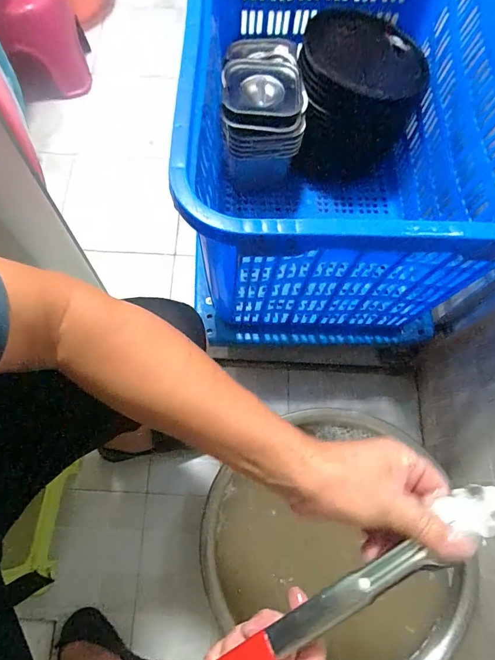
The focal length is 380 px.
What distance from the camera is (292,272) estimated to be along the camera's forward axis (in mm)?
537

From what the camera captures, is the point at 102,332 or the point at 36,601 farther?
the point at 36,601

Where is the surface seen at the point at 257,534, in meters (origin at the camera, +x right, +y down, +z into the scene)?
(0.012, 0.368, 0.640)

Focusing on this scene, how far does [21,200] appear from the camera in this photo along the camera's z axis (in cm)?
41.8

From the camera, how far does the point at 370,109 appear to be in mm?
778

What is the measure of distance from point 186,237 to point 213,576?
75.2 cm

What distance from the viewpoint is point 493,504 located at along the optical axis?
0.280 metres

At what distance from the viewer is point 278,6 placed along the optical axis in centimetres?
81.4

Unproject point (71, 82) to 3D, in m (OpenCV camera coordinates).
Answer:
(-0.563, -0.761, 1.232)

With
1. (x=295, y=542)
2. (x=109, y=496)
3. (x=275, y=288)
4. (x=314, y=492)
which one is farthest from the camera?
(x=109, y=496)

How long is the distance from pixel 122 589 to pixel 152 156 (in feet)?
3.577

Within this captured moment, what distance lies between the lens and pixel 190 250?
967 millimetres

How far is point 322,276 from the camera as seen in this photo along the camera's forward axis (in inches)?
21.96

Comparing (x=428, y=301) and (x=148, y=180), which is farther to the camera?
(x=148, y=180)

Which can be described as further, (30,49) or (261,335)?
(30,49)

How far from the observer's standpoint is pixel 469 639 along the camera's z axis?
60.4 cm

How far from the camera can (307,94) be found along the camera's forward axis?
759mm

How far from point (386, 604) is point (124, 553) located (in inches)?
20.11

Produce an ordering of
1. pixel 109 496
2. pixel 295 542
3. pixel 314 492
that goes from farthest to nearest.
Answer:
pixel 109 496
pixel 295 542
pixel 314 492

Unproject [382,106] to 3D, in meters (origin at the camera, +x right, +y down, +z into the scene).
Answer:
(0.243, -0.408, 0.772)

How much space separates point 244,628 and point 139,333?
0.273m

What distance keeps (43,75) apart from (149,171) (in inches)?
18.46

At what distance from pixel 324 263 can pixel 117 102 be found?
0.971 metres
